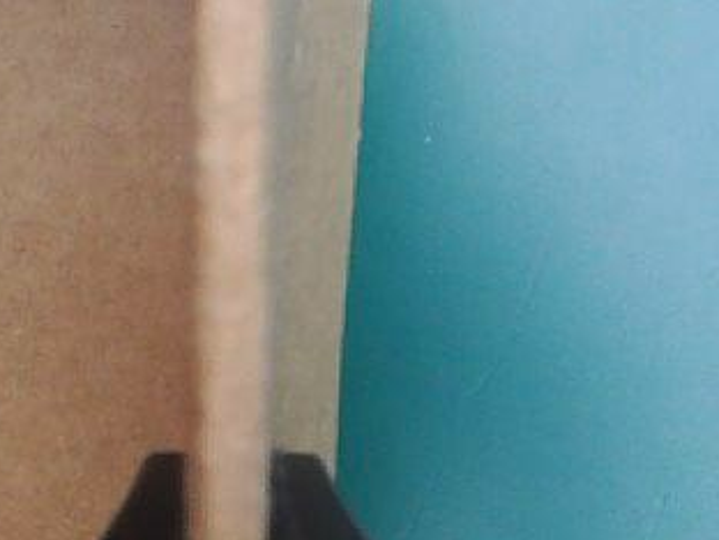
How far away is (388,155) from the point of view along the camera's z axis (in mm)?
251

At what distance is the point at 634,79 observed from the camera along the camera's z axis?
9.64 inches

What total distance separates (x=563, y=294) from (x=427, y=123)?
0.152ft

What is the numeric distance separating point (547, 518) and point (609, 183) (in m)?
0.07

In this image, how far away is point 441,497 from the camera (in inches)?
9.94

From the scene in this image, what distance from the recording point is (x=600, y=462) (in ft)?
0.82

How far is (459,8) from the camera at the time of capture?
247mm

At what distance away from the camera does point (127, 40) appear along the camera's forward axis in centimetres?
15.5

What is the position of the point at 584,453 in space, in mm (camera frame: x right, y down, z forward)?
(46, 38, 249)

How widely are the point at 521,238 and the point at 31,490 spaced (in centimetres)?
12.2

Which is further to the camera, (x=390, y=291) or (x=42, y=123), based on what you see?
(x=390, y=291)

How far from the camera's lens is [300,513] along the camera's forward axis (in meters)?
0.10

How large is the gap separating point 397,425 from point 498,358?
2.6cm

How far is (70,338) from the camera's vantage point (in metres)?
0.17

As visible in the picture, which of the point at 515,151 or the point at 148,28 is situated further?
the point at 515,151

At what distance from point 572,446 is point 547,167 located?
5.9cm

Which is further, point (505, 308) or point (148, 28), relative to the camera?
point (505, 308)

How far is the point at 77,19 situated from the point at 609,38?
0.13m

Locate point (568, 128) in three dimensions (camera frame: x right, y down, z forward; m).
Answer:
(0.043, -0.030, 0.247)

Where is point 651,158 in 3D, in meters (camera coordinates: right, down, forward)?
(0.060, -0.023, 0.245)

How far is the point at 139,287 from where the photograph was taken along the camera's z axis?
6.33 inches
